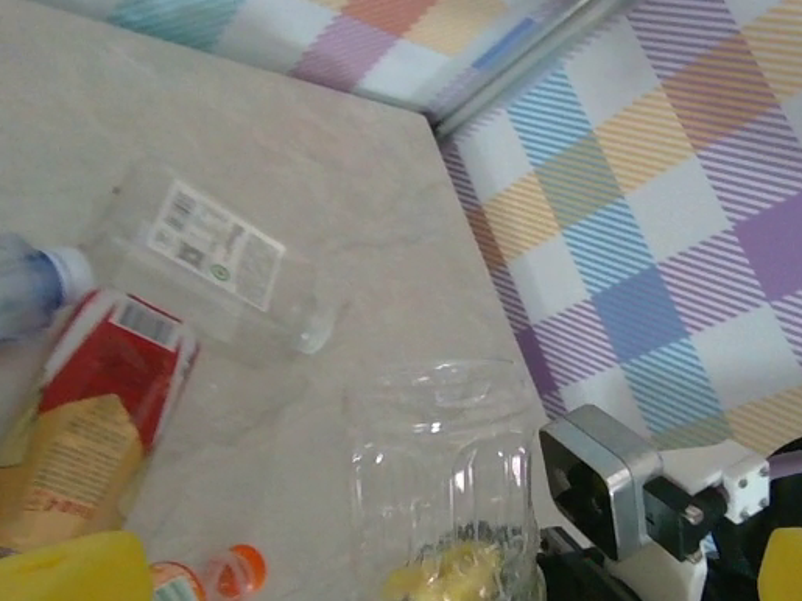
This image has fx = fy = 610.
Q: Would the test x < width / 2 evaluate to true for the loose orange cap @ (248,576)?
A: yes
Q: If I widen the canvas only on the side where the white label @ (209,254) lies relative to the gripper, do I extend the left or right edge?
A: left
Q: If the robot shifts sideways to the camera's left, does it go toward or away from the loose orange cap @ (248,576)?
A: toward
Q: If a printer prints this photo starting from its bottom edge, which of the loose orange cap @ (248,576) or the white label @ (209,254) gets printed first?
A: the loose orange cap
